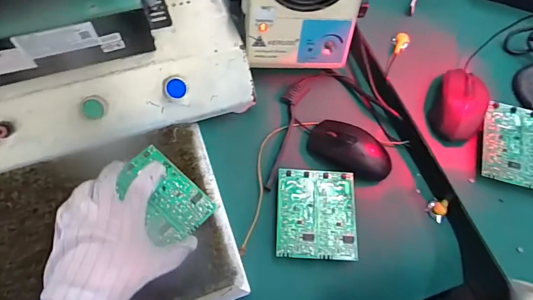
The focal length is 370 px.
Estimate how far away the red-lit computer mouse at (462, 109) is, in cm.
48.9
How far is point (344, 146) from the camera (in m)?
0.48
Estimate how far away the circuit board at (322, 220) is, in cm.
46.5
